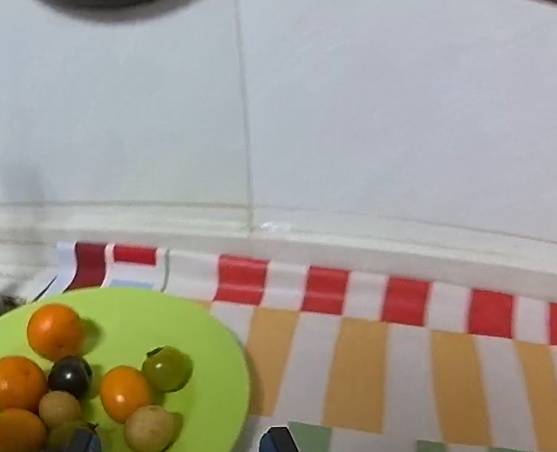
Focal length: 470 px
What's the distance from my viewpoint to the surface at (340,183)? I need it in cm. A rough figure will do. Say it as you would aloud.
thirty-six centimetres

Can you tell me whether the surface at (400,96) or the surface at (363,419) is closer to the camera?
the surface at (363,419)

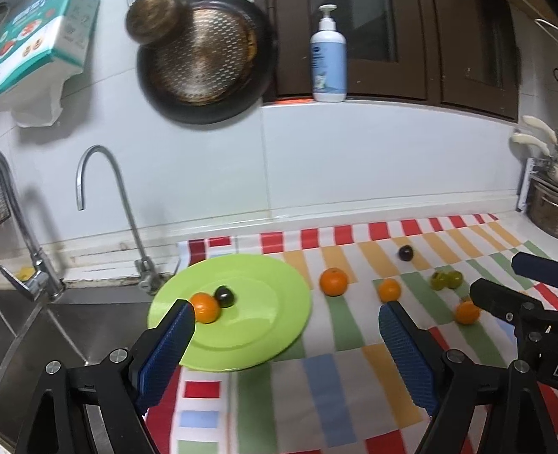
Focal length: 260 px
What's the distance from my viewpoint to the surface at (322,56)? I need it in cm. A rough figure will do. Say it as you would aloud.
thirty-seven centimetres

Can you tell me whether the surface at (418,209) or the surface at (347,277) is closer to the camera?
the surface at (347,277)

